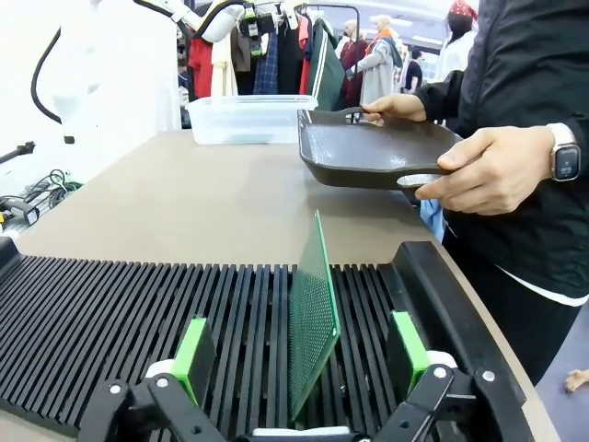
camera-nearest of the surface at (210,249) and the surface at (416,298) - the surface at (416,298)
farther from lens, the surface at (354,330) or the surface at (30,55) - the surface at (30,55)
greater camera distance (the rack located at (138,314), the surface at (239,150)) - the surface at (239,150)
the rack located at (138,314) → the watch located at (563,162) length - 0.433 m
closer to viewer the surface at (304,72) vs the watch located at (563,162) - the watch located at (563,162)
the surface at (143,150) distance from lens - 0.768 m
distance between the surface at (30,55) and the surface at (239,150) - 1.337 m
